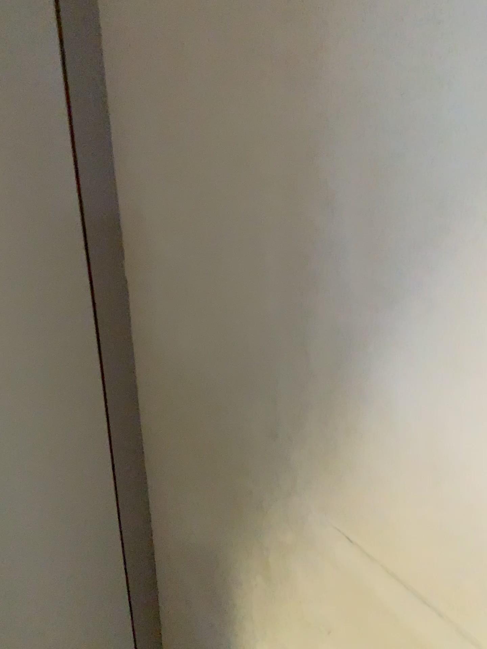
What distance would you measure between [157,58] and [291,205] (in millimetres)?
245

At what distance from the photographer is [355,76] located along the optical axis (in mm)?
314

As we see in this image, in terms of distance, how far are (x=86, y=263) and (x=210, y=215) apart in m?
0.26

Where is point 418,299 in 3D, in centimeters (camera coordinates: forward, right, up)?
(31, 10, 1)

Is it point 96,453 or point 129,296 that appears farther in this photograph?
point 96,453

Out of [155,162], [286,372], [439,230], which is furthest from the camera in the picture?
[155,162]

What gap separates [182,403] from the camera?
645 millimetres

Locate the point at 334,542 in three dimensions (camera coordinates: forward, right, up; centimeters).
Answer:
(43, 7, -18)

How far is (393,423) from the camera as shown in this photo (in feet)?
1.13

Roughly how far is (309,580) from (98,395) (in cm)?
40

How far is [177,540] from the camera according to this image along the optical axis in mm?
760

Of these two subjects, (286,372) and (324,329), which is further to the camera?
(286,372)

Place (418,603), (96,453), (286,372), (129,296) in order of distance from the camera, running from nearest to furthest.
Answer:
(418,603)
(286,372)
(129,296)
(96,453)

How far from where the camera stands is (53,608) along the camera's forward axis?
2.62ft

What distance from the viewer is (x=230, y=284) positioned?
49 cm

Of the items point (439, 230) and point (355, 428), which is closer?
point (439, 230)

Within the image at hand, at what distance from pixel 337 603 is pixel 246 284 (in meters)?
0.27

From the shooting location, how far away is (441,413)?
1.01 ft

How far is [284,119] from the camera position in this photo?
1.23ft

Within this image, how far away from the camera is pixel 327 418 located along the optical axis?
404 millimetres

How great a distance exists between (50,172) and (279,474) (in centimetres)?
43

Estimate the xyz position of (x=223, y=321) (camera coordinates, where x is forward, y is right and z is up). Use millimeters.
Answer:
(515, -18, -4)

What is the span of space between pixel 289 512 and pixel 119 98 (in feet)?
1.57
